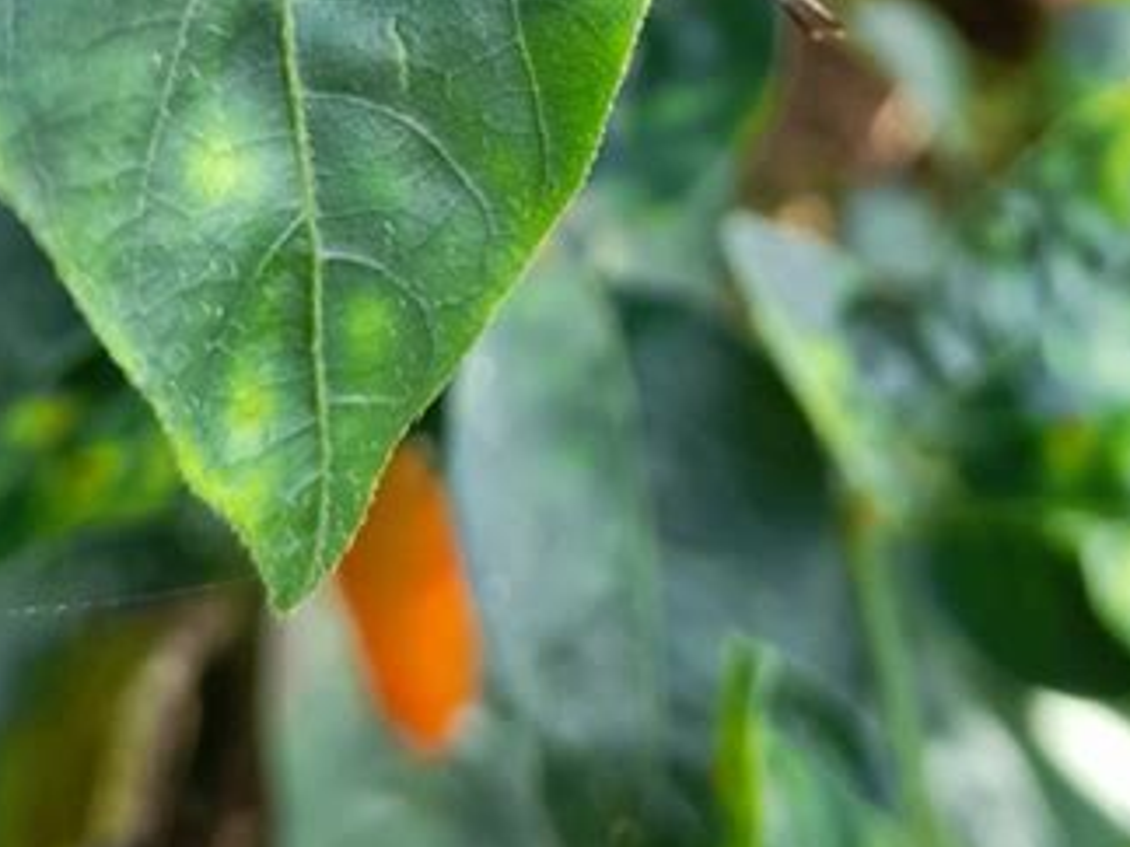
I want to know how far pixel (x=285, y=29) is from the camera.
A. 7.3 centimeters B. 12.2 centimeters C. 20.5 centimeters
C

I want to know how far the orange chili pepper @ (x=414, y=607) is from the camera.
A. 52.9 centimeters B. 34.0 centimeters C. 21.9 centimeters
B

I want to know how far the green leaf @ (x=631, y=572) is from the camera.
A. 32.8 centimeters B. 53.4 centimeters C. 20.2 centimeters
A

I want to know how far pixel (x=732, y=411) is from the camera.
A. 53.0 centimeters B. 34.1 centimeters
B

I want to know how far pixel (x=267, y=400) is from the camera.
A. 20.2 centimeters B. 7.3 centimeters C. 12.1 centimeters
A

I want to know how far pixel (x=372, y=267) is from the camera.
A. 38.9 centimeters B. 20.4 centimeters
B

